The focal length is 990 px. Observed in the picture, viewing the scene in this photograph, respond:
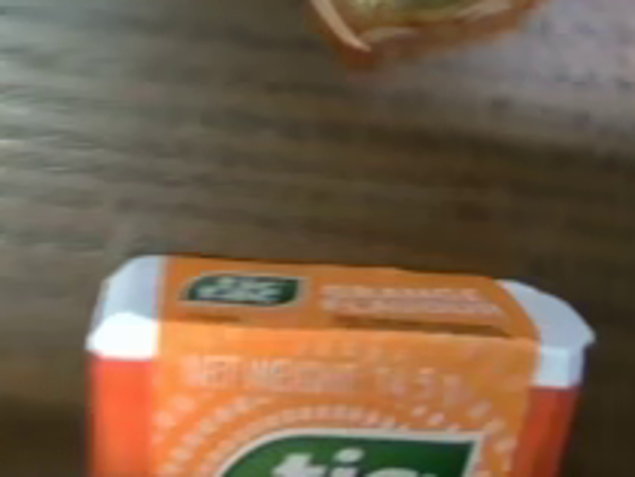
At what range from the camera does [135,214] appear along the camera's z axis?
0.09m

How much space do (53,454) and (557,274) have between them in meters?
0.05

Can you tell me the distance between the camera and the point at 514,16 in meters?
0.09

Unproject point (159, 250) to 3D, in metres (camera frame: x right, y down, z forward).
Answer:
(-0.014, 0.001, 0.088)

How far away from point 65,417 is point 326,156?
0.04 m

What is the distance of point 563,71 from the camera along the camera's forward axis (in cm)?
8.7

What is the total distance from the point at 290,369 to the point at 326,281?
11mm

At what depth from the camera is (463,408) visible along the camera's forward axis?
80 millimetres

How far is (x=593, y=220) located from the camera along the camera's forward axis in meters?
0.09

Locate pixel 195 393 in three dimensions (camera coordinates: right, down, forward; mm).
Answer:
(-10, 12, 77)

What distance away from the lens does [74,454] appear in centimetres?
9.3

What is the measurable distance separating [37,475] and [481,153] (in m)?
0.05

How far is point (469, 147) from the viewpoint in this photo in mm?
88

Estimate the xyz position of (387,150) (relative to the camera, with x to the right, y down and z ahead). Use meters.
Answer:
(0.006, -0.008, 0.087)

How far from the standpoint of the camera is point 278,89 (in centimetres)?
8.4

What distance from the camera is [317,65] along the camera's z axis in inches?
3.31

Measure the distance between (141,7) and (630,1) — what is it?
0.04 metres
